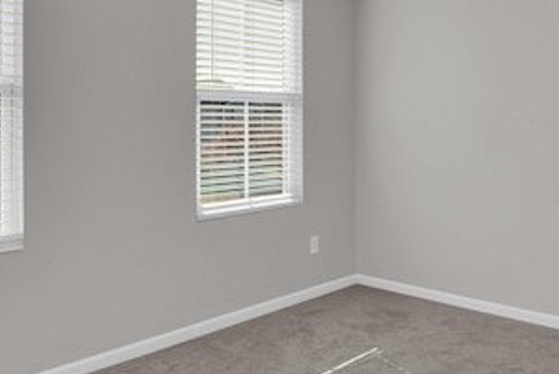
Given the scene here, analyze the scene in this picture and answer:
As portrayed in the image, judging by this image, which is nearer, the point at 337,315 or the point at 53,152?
the point at 53,152

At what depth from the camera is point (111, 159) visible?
3.32m

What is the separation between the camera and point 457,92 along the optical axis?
166 inches

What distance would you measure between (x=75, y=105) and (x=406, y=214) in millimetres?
2601

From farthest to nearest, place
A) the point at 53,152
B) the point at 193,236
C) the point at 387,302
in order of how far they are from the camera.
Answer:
the point at 387,302
the point at 193,236
the point at 53,152

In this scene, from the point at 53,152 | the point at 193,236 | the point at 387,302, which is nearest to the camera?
the point at 53,152

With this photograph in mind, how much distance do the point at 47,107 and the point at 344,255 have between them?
269 centimetres

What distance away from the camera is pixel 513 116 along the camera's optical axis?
12.9ft

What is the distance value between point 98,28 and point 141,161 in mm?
775

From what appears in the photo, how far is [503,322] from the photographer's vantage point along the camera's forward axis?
3.96 metres

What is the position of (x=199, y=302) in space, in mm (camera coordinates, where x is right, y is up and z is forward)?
(-495, -706, 3824)

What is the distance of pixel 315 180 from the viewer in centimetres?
458

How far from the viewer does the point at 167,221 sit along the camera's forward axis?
11.9 ft

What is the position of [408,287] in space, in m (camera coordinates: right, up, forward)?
(1.00, -0.76, 4.62)

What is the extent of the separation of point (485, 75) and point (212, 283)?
234 centimetres

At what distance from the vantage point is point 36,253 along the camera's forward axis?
3074mm

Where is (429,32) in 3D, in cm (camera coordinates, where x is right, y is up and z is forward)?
(113, 116, 430)

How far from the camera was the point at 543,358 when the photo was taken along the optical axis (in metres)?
3.36

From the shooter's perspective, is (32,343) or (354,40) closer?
(32,343)

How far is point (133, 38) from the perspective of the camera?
335 centimetres

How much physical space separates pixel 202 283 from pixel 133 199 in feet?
2.48

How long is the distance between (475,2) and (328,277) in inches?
92.7

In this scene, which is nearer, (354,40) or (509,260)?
(509,260)
